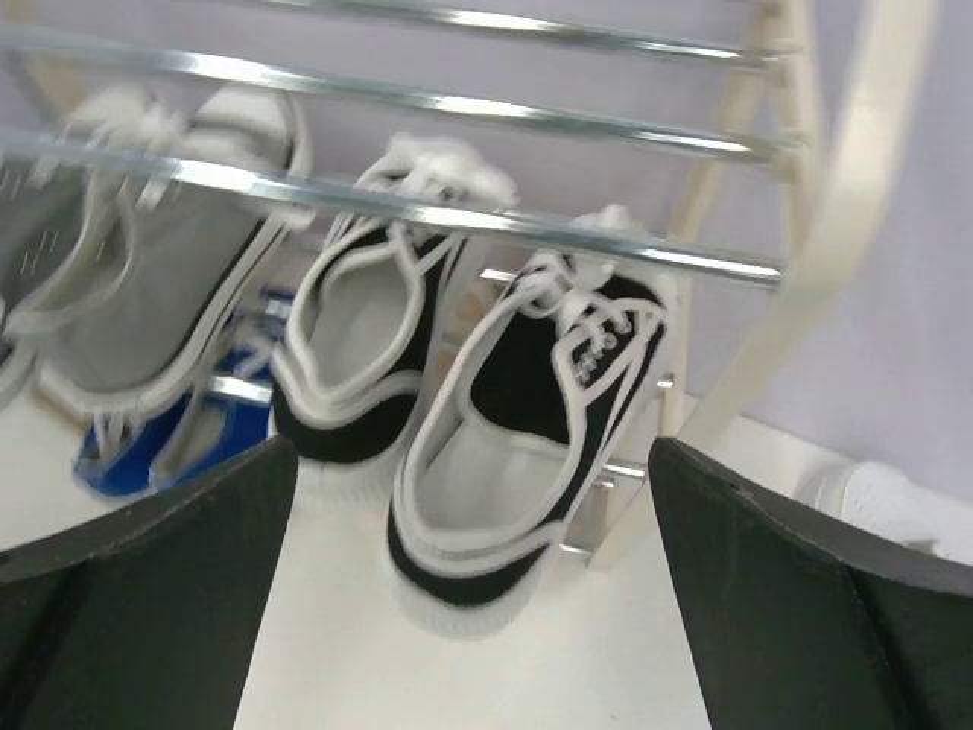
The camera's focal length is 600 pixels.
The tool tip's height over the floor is 346 mm.
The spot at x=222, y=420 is 87 mm above the floor.
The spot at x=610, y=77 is 278 mm above the floor.
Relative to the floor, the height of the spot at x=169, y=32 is 220 mm.
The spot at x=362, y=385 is 273 mm above the floor.
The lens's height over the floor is 483 mm.
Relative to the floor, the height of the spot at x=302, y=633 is 0 mm.
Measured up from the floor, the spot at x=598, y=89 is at 270 mm.
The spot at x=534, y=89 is 258 mm above the floor.
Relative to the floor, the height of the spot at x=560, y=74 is 273 mm.
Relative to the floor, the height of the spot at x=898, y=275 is 203 mm.
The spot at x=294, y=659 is 0 mm above the floor.
